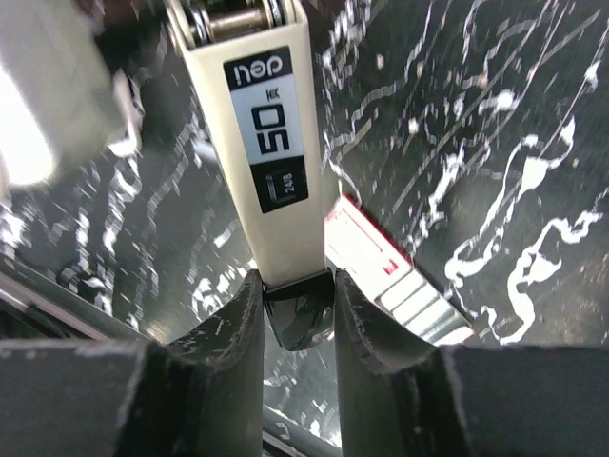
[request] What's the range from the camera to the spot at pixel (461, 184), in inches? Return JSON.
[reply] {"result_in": 9.7}
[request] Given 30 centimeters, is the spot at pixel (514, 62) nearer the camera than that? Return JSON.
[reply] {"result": true}
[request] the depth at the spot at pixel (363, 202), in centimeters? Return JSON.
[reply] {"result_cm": 26.8}
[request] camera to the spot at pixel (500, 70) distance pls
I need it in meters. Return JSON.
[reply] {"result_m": 0.228}
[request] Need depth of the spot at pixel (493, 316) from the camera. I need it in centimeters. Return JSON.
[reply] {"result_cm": 25.2}
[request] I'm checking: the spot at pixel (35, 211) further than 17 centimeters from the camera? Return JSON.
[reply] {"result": true}
